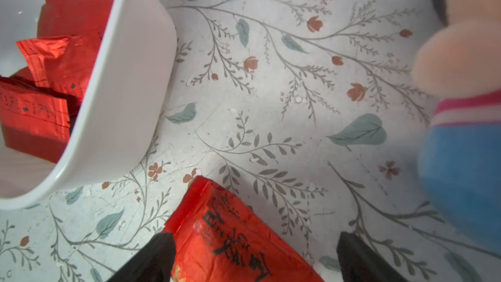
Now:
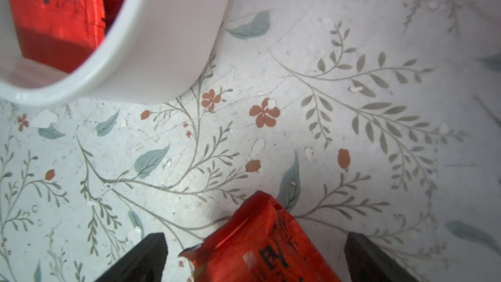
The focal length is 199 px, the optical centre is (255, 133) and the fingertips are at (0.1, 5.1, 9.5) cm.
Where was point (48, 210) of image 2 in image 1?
[21, 274]
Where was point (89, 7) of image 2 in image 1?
[58, 115]
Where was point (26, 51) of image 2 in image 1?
[8, 142]
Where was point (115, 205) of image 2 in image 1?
[79, 264]
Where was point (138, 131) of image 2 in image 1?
[100, 198]
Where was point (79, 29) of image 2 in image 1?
[50, 128]
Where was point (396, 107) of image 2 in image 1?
[281, 172]
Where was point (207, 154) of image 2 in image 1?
[153, 215]
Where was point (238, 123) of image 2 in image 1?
[175, 189]
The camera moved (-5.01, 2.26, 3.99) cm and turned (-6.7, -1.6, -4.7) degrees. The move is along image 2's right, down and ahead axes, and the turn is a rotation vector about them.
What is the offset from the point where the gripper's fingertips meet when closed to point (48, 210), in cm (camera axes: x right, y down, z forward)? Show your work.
Same point in image 1: (21, 274)
Lens distortion: small, but non-square pixels can throw off triangulation
Depth by eye ~ 15.8 cm
Right of the camera ~ -16.6 cm
Down from the camera ~ 5.8 cm
Offset = (right, down, depth) - fingertips = (-16.6, 5.8, 15.8) - (0.1, 5.1, 9.5) = (-16.7, 0.7, 6.3) cm
Would closing now pinch that exact spot? no
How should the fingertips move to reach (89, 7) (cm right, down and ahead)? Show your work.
Same point in image 1: (58, 115)
Lens distortion: small, but non-square pixels can throw off triangulation
Depth by eye ~ 11.0 cm
Right of the camera ~ -9.2 cm
Down from the camera ~ -6.5 cm
Offset = (right, down, depth) - fingertips = (-9.2, -6.5, 11.0) - (0.1, 5.1, 9.5) = (-9.3, -11.6, 1.5) cm
Would closing now pinch that exact spot? no
